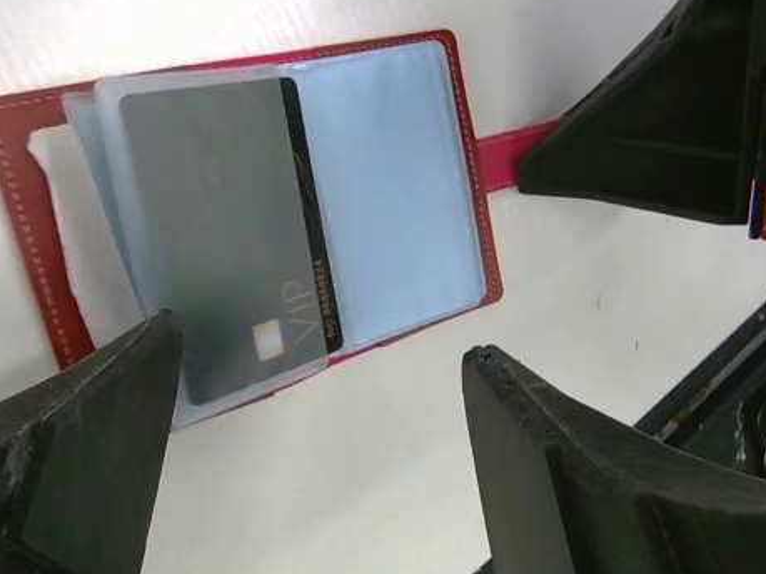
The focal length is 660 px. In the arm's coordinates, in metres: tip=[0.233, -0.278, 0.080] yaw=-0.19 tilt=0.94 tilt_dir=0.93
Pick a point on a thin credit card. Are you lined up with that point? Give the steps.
Thin credit card: at (239, 269)
Where the gripper would land if lowered vertically: (246, 334)
Gap right in the picture ≈ -0.001 m
Gap up in the picture ≈ 0.018 m
Picture right, in the arm's axes = (cos(yaw), sin(yaw)) = (cos(-0.19), sin(-0.19)) = (0.982, -0.189)
Picture up, in the arm's axes = (-sin(yaw), cos(yaw)) = (0.189, 0.982)
Move = gap right × picture right + gap up × picture up = -0.001 × (0.982, -0.189) + 0.018 × (0.189, 0.982) = (0.002, 0.018) m
Goal = tip + move = (0.233, -0.278) + (0.002, 0.018) = (0.235, -0.260) m
Distance to move = √(0.002² + 0.018²) = 0.018 m
Lined up (within 0.02 m)? 0.018 < 0.02, so yes
